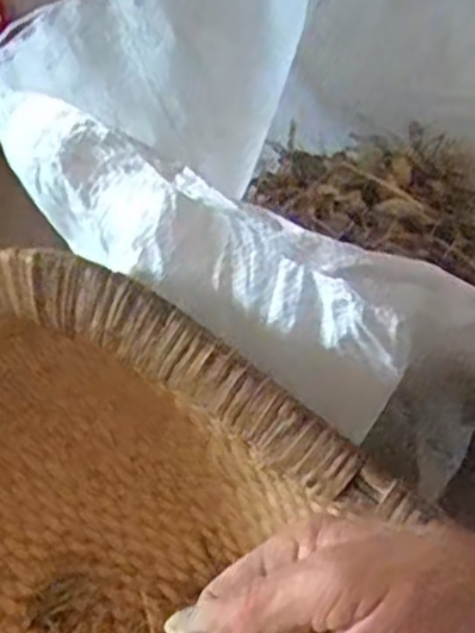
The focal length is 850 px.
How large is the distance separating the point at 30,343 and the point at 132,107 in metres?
0.156

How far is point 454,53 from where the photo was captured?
56.3 cm

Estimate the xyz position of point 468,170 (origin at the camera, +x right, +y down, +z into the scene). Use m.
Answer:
(0.158, -0.099, 0.593)

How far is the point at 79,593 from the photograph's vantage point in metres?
0.466

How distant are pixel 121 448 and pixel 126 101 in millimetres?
202

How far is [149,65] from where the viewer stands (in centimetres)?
50.9

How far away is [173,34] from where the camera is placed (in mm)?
505

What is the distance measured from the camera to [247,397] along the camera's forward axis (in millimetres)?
379

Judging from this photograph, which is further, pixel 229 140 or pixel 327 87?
pixel 327 87

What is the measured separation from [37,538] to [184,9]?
0.310 m

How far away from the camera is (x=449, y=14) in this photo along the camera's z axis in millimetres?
541

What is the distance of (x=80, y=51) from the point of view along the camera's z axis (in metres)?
0.487

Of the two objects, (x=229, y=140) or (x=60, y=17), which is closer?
(x=60, y=17)

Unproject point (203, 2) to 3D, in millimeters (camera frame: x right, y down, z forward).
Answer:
(-18, -173, 495)

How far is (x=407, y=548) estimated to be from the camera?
28.1cm

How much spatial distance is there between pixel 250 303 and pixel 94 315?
2.82 inches

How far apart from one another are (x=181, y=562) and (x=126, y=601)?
0.123 feet

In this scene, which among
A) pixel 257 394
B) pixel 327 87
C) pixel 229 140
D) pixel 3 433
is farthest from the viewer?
pixel 327 87

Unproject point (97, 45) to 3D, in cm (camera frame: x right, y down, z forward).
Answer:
(-7.7, -14.9, 49.1)

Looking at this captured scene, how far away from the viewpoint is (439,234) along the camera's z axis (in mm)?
563

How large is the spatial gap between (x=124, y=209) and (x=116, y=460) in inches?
6.03

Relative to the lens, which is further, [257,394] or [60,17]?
[60,17]

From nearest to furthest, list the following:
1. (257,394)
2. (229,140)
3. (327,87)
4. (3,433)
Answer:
(257,394), (3,433), (229,140), (327,87)
